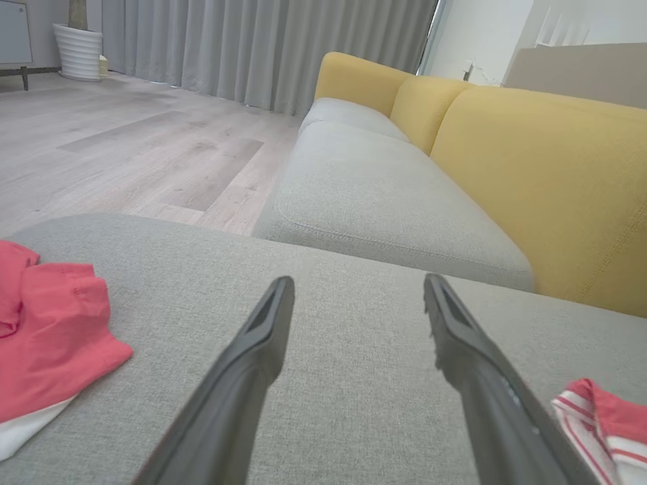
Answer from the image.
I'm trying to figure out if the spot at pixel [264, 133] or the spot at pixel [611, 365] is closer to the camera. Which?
spot at pixel [611, 365]
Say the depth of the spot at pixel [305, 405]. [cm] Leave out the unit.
21.5
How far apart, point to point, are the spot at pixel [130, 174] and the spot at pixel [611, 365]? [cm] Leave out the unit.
158.1
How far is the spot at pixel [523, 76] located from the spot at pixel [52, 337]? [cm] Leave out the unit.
185.7
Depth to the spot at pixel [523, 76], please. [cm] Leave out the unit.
145.8
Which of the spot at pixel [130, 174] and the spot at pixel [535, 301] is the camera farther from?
spot at pixel [130, 174]
